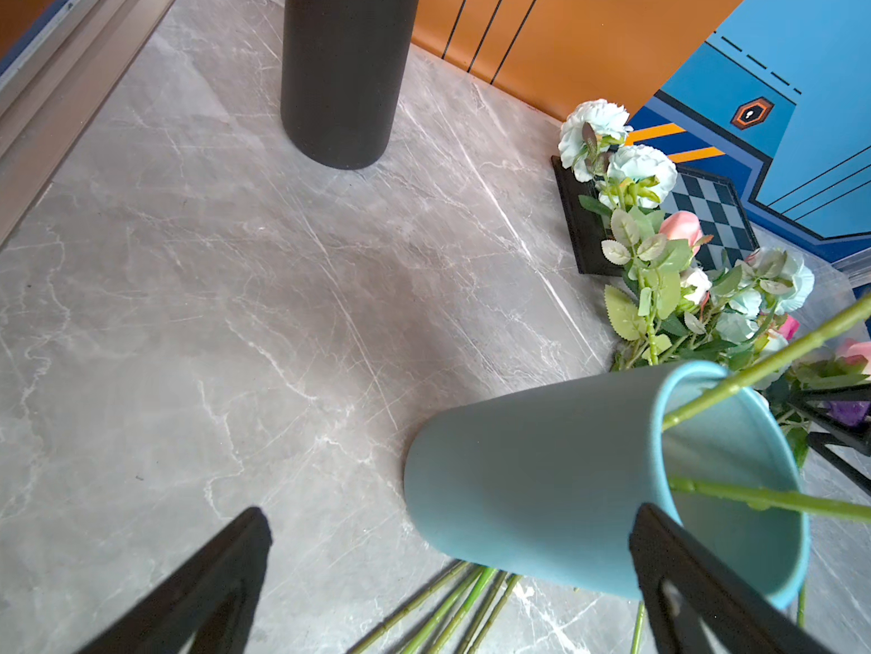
### Is the black vase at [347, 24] on the left or right of the gripper as seen in the photo?
left

### fingertips to the black vase, forward component along the approach axis only? [millimetres]
238 mm

